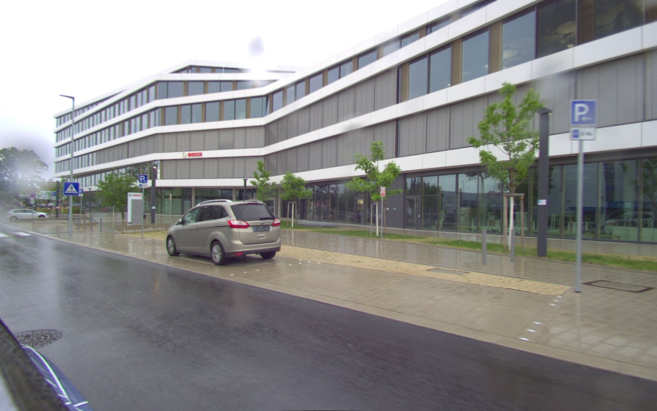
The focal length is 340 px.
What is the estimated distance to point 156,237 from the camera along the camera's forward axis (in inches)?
711

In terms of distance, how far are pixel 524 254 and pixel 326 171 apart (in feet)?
83.4

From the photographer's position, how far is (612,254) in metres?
11.1

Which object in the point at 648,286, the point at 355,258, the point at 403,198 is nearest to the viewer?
the point at 648,286

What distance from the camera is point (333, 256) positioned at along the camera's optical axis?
1043 centimetres

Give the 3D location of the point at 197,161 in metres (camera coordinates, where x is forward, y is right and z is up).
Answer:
(52.97, -19.45, 6.44)

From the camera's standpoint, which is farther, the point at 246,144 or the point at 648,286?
the point at 246,144

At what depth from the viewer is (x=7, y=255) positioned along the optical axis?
1149cm

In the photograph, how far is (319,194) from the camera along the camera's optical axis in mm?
39038

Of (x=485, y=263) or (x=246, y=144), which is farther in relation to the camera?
(x=246, y=144)

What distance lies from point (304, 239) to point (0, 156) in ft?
290

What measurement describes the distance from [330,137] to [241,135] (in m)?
19.9

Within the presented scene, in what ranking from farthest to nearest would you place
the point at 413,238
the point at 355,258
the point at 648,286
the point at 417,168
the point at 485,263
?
the point at 417,168
the point at 413,238
the point at 355,258
the point at 485,263
the point at 648,286

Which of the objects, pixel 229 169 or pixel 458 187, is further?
pixel 229 169

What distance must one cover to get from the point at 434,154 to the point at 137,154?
55.7 metres

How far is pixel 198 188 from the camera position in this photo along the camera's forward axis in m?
57.7

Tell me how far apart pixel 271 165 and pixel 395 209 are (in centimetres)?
2305

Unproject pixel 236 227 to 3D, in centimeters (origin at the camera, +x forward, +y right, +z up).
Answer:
(846, -215, -57)

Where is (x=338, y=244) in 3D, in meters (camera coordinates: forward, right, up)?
(13.89, 0.60, -1.58)

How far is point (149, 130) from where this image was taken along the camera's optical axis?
187ft

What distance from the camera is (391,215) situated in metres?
29.2

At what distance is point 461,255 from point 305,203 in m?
32.5

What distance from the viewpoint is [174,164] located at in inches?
2148
